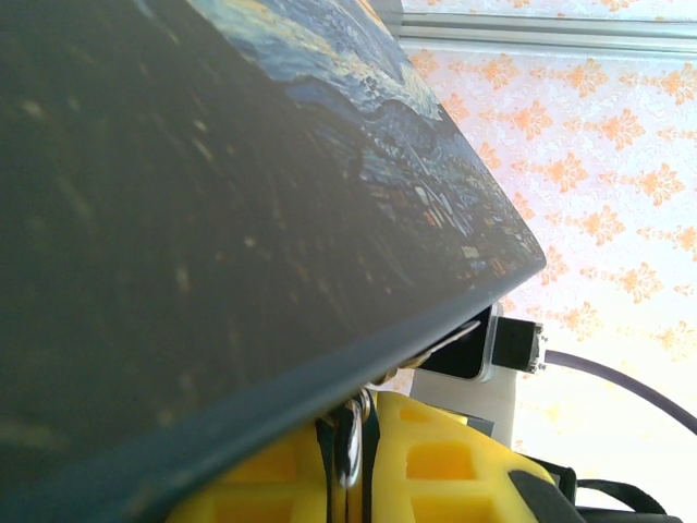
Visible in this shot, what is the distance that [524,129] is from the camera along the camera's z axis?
65.1 centimetres

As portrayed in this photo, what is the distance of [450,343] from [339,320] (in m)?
0.15

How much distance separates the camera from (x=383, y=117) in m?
0.10

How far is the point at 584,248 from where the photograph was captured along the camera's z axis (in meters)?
0.62

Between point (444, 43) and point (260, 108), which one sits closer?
point (260, 108)

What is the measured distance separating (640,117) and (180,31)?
73.0 cm

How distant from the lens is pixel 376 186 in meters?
0.08

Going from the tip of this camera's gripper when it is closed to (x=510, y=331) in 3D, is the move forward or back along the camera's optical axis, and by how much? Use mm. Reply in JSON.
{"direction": "forward", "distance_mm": 103}

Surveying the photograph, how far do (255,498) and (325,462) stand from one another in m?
0.01

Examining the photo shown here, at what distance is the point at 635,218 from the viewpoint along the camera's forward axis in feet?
1.99

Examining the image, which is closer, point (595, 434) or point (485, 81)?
point (595, 434)

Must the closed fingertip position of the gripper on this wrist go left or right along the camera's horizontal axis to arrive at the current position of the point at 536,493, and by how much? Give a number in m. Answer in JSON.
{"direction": "right", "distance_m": 0.025}

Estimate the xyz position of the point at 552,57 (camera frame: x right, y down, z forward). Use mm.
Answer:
(317, -311, 643)

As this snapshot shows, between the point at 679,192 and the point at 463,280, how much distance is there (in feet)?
2.22

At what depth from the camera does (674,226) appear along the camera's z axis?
0.59 m

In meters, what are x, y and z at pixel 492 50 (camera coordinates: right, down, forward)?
(0.234, -0.331, 0.664)

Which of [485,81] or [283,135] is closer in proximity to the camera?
[283,135]

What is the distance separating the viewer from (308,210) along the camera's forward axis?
65 millimetres

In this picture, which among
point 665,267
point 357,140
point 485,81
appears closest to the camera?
point 357,140

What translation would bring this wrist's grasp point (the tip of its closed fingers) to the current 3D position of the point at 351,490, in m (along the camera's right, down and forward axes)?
(0.000, 0.000, -0.028)

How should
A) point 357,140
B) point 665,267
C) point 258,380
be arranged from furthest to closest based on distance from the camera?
point 665,267, point 357,140, point 258,380

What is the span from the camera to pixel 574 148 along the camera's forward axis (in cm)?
63.1

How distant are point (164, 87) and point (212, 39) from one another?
15mm

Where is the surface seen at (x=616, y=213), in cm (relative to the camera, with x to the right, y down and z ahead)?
(39.4, -7.1, 61.2)

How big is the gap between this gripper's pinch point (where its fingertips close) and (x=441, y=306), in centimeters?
3.5

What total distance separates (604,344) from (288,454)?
2.194 ft

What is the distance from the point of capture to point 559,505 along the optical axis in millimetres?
55
